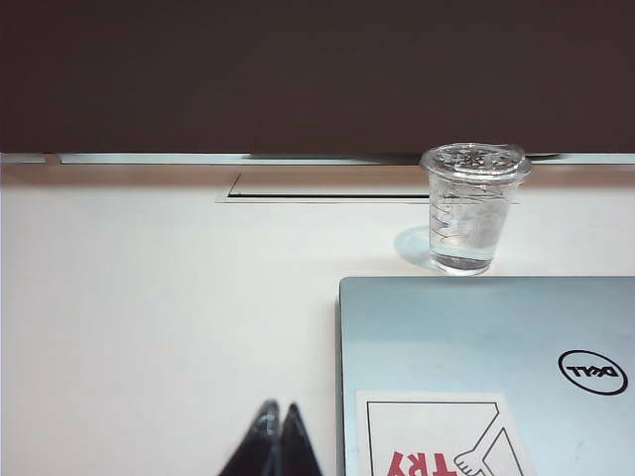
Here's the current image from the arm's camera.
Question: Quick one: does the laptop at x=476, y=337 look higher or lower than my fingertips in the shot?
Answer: higher

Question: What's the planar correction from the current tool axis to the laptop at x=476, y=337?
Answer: 11.7 cm right, 14.3 cm down

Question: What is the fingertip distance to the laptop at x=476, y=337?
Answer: 26.4 cm

